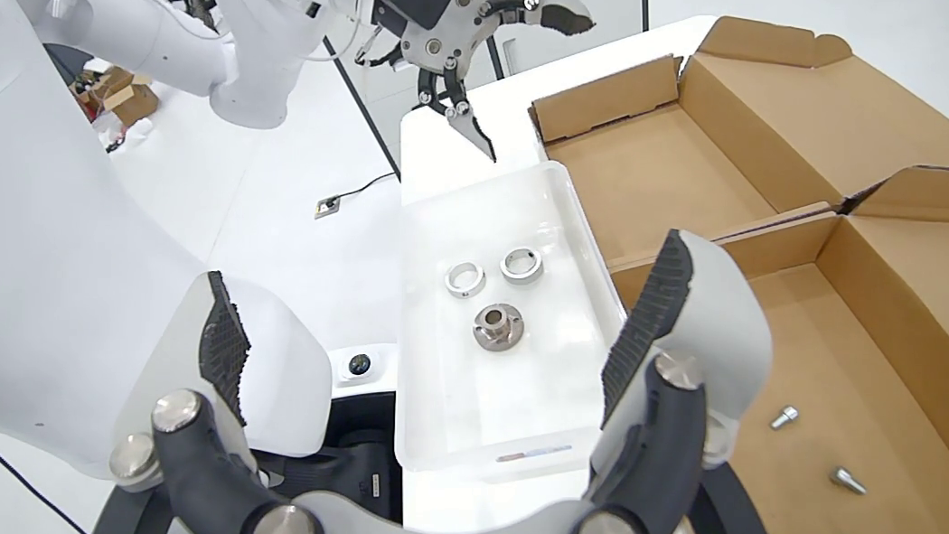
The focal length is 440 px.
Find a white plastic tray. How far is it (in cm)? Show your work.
Position in the image: (471, 404)
Endpoints: (506, 477), (516, 172)
Apparent span = √((516 − 506)² + (477 − 172)²) = 305 px
Actual span ≈ 31.4 cm
Depth = focal length × actual span / apparent span = 440 × 31.4 / 305 = 45.3 cm
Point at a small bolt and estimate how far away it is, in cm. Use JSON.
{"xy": [840, 477], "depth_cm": 29.1}
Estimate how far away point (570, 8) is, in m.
0.299
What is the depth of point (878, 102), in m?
0.527
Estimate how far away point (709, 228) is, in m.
0.471
